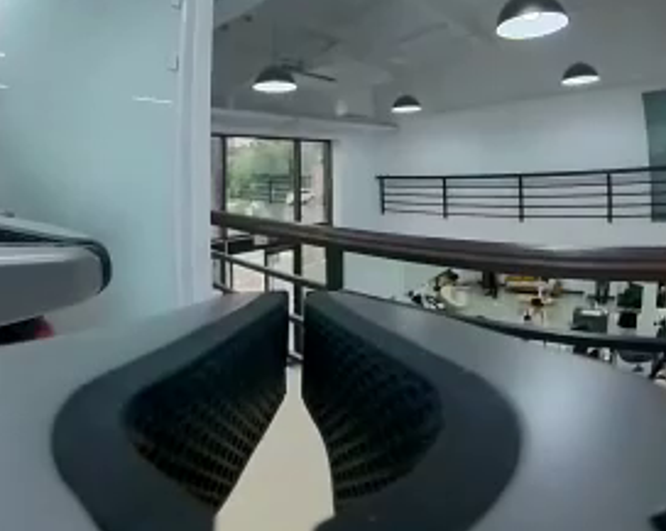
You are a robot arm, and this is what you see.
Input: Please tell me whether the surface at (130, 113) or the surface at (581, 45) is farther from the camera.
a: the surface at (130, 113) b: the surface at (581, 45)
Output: b: the surface at (581, 45)
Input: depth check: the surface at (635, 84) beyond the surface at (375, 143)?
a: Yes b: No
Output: b: No
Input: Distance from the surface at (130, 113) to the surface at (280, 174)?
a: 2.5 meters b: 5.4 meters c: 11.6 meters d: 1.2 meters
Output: b: 5.4 meters
